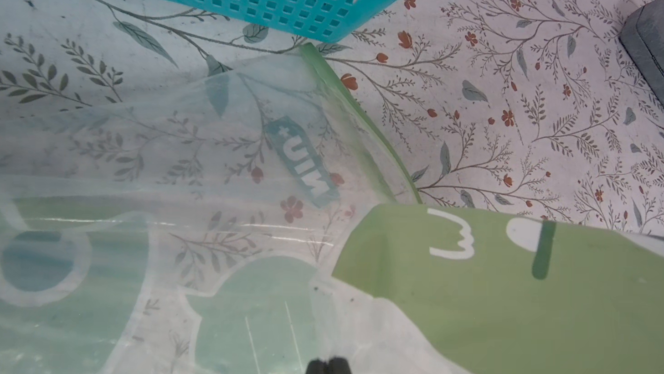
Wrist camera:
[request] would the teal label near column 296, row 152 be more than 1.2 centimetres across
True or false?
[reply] true
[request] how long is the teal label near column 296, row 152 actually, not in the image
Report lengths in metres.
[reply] 0.064 metres
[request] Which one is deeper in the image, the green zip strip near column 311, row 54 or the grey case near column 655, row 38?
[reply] the grey case
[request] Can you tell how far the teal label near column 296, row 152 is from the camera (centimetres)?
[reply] 21.1 centimetres
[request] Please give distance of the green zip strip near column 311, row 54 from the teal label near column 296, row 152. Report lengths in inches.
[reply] 2.8 inches
